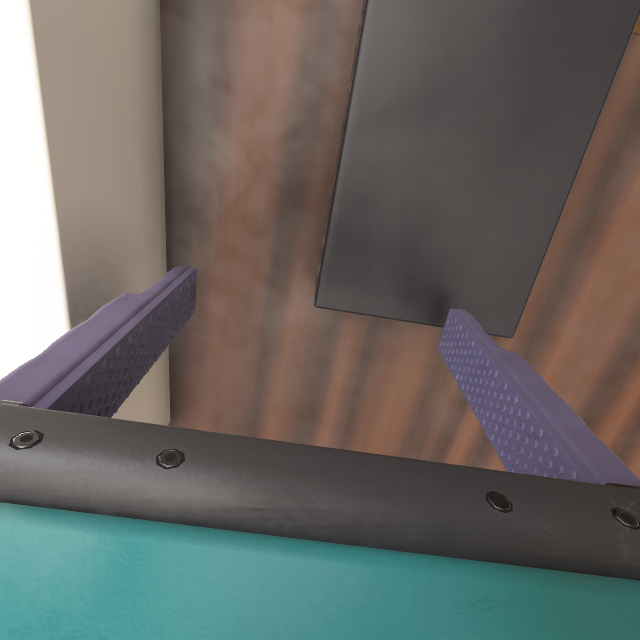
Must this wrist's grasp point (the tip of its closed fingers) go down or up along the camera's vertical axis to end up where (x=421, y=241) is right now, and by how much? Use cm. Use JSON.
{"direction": "up", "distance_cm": 3.7}

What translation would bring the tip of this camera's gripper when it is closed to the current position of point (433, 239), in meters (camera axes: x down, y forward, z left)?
(-0.038, 0.007, -0.060)

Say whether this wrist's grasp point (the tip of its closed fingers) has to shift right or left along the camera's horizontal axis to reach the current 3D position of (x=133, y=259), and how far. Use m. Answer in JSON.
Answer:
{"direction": "left", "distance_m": 0.099}

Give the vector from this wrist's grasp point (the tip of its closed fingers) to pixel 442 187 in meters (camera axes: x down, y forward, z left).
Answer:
(-0.062, -0.003, -0.061)

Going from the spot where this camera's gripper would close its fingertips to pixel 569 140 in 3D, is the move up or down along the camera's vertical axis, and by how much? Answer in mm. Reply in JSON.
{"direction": "up", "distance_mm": 82}

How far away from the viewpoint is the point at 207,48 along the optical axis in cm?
21.7

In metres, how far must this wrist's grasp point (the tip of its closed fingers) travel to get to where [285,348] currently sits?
0.086

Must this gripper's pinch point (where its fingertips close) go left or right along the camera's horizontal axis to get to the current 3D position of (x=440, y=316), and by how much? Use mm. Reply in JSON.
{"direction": "right", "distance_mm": 69}

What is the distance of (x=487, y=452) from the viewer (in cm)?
32.1

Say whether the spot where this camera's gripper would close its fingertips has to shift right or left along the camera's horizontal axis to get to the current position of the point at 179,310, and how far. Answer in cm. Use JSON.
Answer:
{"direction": "left", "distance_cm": 6.4}

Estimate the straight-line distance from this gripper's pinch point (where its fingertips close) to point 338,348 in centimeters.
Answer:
8.3

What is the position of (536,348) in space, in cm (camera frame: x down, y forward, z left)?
(2.0, 28.5, -15.3)

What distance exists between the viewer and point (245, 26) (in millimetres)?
213

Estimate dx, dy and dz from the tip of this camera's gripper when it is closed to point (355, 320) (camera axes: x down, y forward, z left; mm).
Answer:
(6, 69, -24)

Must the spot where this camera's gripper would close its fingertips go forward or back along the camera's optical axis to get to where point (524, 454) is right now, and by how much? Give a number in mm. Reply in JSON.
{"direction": "back", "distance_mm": 83}

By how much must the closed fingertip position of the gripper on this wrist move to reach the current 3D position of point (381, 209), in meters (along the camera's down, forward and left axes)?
(-0.052, 0.002, -0.031)

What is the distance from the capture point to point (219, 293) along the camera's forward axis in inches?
10.66

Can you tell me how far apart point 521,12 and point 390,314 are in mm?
151

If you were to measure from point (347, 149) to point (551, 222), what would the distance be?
0.114m

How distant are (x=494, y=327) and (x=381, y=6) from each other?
0.559 ft
